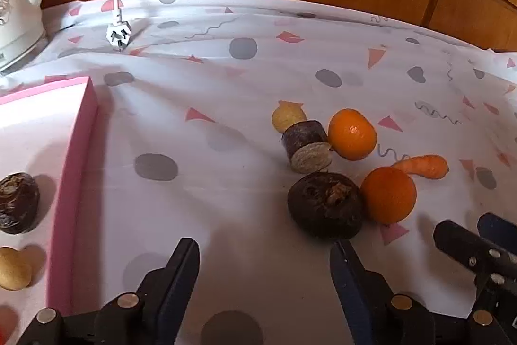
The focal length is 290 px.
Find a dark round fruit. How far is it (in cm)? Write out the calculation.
Position in the image: (325, 203)
Endpoints: (288, 204), (363, 207)
Span in the image = sqrt((363 - 288)**2 + (207 - 204)**2) = 75 px
Real span ~ 4.5 cm
Depth = focal length * real span / span in the image = 290 * 4.5 / 75 = 17.4 cm
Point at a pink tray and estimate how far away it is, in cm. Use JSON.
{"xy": [35, 130], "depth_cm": 19.5}
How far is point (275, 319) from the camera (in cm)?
13.3
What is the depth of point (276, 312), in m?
0.135
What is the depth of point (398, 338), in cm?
5.8
